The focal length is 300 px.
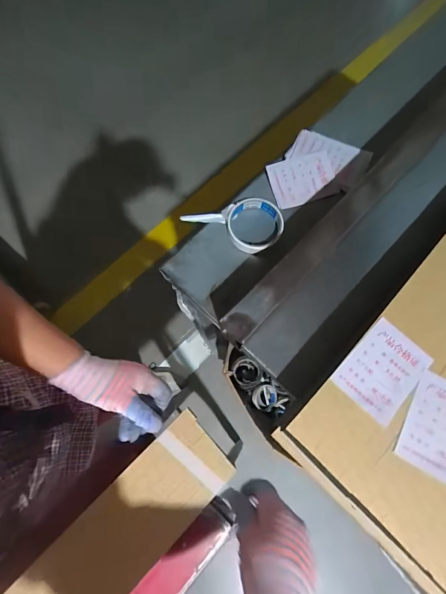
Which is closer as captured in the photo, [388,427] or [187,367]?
[388,427]

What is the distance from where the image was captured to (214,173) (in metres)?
1.530

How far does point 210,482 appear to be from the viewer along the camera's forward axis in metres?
0.339

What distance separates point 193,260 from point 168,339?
2.861ft

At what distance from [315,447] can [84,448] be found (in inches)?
21.40

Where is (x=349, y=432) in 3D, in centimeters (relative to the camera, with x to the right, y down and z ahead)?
(14.2, 15.2, 33.3)

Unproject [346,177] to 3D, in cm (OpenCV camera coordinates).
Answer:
(20.6, -19.8, 49.3)

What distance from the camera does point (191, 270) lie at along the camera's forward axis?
46.4 cm

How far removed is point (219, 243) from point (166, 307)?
853 millimetres

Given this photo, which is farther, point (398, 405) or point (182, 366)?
point (182, 366)

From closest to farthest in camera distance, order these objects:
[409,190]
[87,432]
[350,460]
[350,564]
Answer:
[350,460]
[409,190]
[87,432]
[350,564]

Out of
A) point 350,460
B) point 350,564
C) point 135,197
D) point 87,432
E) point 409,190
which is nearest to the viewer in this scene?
point 350,460

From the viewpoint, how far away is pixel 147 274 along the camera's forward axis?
1327 mm

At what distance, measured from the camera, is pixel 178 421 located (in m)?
0.358

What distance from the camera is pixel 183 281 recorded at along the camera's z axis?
45.9 cm

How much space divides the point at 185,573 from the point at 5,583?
0.193 meters

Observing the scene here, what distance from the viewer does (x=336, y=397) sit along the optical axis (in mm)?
338

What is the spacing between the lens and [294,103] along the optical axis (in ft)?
4.961

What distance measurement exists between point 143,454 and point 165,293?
37.35 inches

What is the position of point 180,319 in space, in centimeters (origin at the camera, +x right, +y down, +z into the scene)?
(-17.9, 9.5, 126.0)

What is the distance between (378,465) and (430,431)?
71mm

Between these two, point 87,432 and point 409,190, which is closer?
point 409,190

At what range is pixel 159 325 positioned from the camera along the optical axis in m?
1.275
